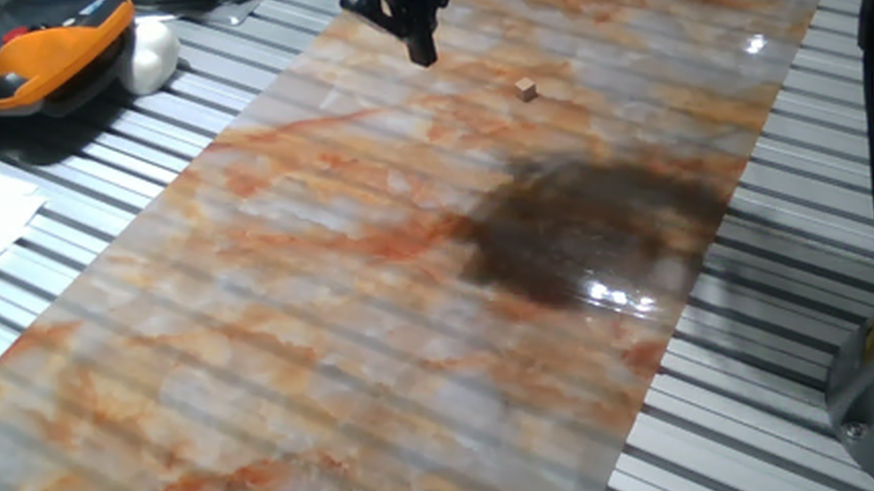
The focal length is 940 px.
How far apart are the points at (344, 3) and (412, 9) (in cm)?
6.1
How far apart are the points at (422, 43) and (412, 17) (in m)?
0.030
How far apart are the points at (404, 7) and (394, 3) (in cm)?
1.2
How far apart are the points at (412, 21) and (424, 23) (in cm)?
2.3
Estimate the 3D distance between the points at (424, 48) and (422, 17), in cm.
2.6
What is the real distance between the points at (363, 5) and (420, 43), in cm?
8.2
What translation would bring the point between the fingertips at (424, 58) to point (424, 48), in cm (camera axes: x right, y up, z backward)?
0.3, 0.5, 2.1
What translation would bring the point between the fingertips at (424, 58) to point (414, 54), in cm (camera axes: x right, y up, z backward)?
-0.6, -0.1, 2.2
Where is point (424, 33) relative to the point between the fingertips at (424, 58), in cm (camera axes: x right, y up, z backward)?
0.2, 1.8, 1.8
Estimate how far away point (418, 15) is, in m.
0.821
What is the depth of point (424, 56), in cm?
83.2
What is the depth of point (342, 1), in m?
0.761
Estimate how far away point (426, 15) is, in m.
0.814
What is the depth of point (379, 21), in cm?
77.1
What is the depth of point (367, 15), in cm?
75.8
